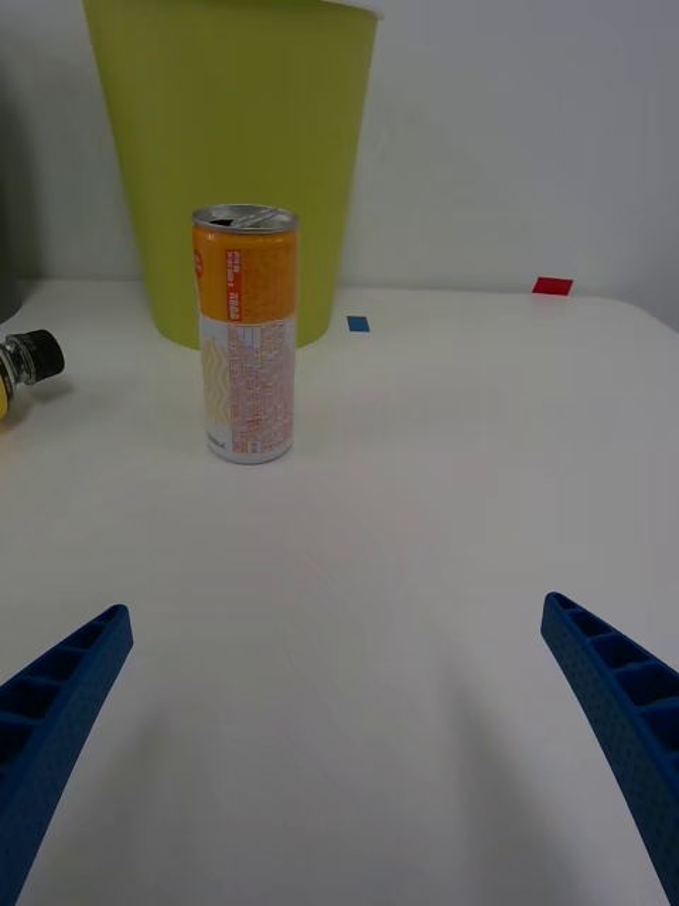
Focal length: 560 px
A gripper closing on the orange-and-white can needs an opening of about 0.05m.
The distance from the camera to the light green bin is 0.36m.
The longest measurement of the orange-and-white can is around 0.14m.
